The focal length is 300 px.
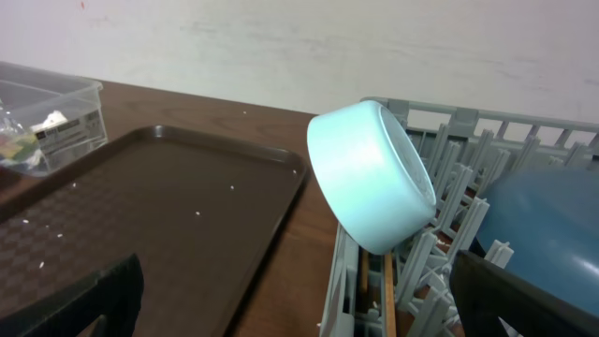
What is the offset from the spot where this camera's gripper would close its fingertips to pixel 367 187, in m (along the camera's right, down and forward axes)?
(0.043, -0.022, 0.091)

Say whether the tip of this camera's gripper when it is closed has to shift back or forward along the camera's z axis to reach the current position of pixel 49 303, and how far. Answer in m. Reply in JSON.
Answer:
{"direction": "back", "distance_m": 0.030}

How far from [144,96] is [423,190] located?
645mm

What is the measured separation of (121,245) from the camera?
30.9 centimetres

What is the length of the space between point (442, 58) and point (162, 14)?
549 mm

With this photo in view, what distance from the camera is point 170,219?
34.6cm

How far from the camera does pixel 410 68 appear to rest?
0.542 meters

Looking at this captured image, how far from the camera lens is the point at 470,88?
0.531m

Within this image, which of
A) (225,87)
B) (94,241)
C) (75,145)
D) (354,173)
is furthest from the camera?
(225,87)

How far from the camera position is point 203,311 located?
0.839 feet

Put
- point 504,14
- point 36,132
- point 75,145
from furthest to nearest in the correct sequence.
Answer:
point 504,14, point 75,145, point 36,132

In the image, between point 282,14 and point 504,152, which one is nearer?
point 504,152

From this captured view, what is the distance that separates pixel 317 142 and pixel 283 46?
17.21 inches

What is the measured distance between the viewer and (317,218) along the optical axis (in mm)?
367

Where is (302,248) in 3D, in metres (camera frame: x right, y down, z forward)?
(0.007, 0.087, 0.325)

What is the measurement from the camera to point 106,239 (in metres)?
0.315

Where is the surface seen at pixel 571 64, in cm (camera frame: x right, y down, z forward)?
(43.5, -16.3, 47.7)

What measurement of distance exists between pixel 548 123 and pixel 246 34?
51.3cm

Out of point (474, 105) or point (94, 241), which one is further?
point (474, 105)

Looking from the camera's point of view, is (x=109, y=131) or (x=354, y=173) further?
(x=109, y=131)

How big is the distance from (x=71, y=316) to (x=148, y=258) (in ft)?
0.839

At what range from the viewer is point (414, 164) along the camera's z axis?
0.717ft

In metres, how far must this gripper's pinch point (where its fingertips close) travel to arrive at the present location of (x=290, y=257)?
0.227

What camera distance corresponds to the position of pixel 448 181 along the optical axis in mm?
418

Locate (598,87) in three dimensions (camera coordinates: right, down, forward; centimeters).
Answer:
(48.3, -12.7, 48.3)

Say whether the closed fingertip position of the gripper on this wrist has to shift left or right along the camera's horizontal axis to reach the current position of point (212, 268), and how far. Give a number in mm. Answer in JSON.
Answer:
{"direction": "left", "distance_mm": 81}

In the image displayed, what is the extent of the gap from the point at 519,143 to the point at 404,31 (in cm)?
25.4
